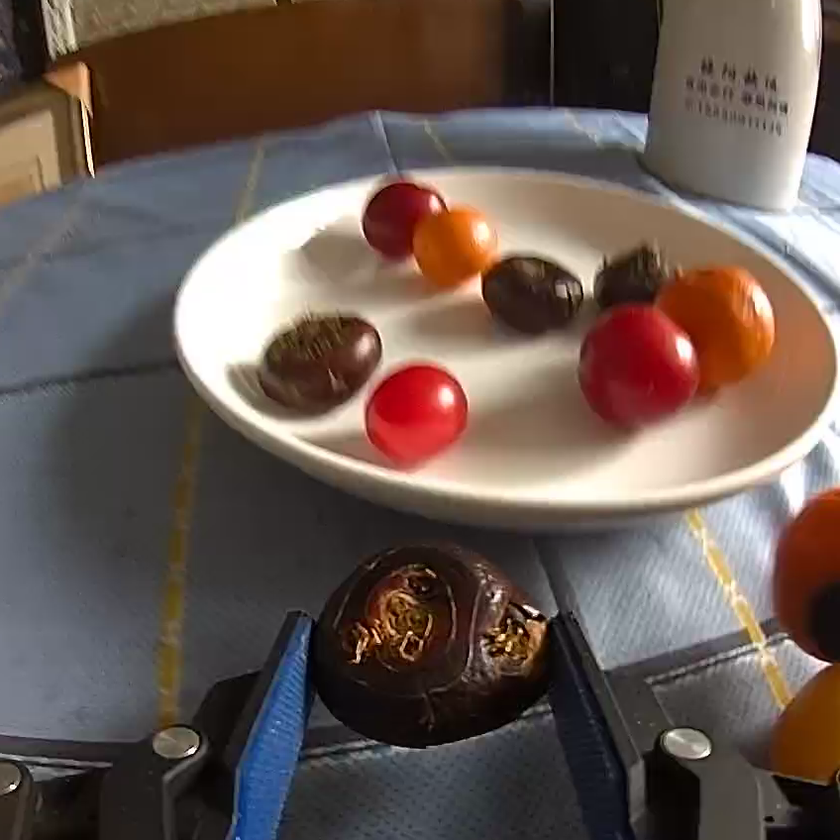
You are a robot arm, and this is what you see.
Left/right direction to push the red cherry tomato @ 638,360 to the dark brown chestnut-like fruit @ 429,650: left.
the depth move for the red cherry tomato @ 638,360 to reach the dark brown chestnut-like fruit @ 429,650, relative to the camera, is closer
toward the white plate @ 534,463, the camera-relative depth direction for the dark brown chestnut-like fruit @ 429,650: farther
